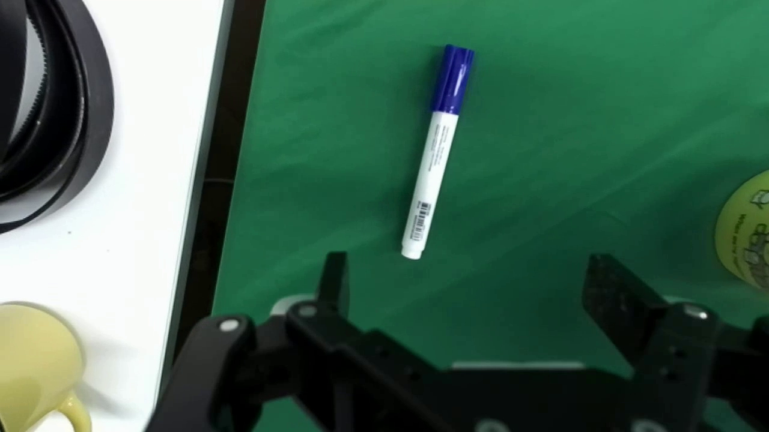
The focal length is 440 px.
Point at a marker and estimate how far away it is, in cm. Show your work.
Position in the image: (436, 153)
Opposite edges: (413, 259), (460, 47)
Size in pixels = √((460 - 413)² + (259 - 47)²) = 217 px
Real size ≈ 12.9 cm
Depth = focal length × real size / size in pixels = 440 × 12.9 / 217 = 26.2 cm
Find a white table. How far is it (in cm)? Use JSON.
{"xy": [144, 240], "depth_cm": 31.5}
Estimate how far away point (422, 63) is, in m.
0.265
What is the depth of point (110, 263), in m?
0.318
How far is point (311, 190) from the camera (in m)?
0.284
